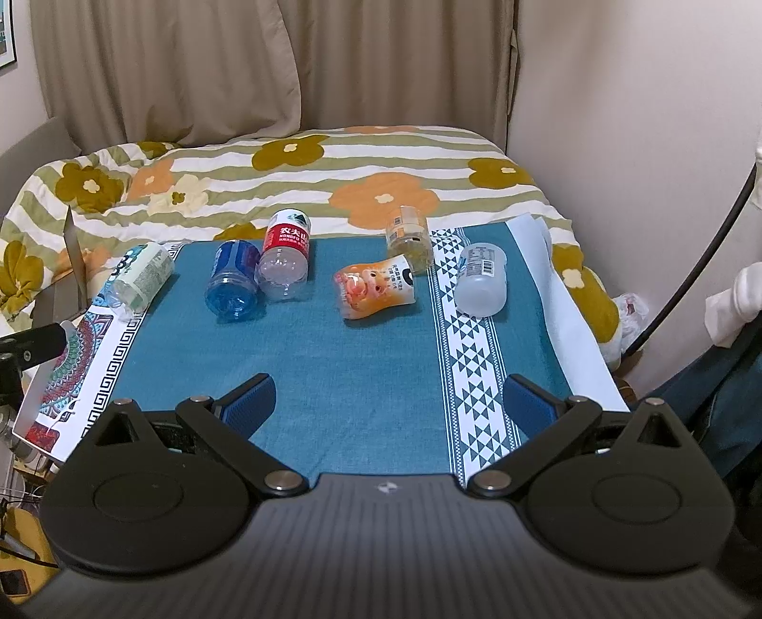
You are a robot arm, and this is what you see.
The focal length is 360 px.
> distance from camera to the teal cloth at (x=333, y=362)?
Maybe 370 millimetres.
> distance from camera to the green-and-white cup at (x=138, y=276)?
Maybe 386 millimetres.
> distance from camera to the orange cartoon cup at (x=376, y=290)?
Maybe 378 millimetres.
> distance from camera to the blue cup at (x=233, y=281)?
Maybe 376 millimetres.
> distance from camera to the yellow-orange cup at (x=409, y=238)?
Maybe 425 millimetres.
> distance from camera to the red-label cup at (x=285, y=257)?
Maybe 406 millimetres.
